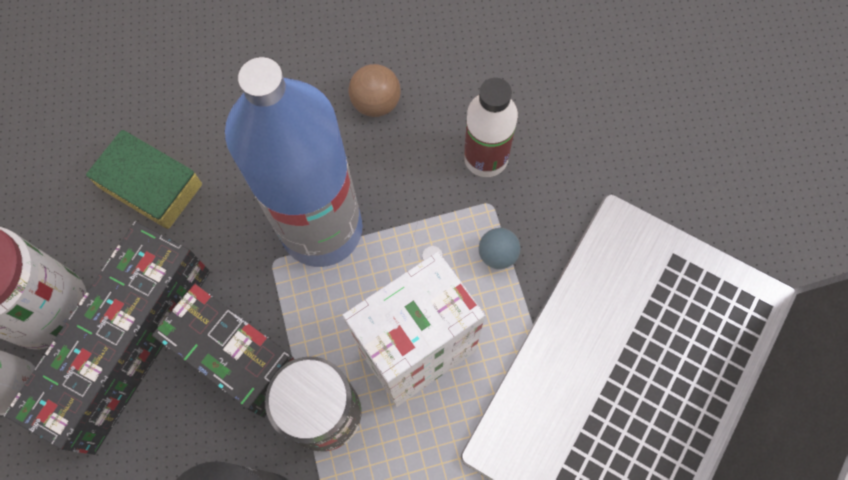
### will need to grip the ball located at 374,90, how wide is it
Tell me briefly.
My estimate is 5.4 centimeters.

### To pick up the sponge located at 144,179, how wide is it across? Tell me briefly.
Around 6.6 centimeters across.

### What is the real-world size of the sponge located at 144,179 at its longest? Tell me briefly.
It's 10.2 centimeters long.

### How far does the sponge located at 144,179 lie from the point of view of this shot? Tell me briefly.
Roughly 82.4 centimeters.

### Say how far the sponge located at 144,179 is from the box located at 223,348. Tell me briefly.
Close to 22.0 centimeters.

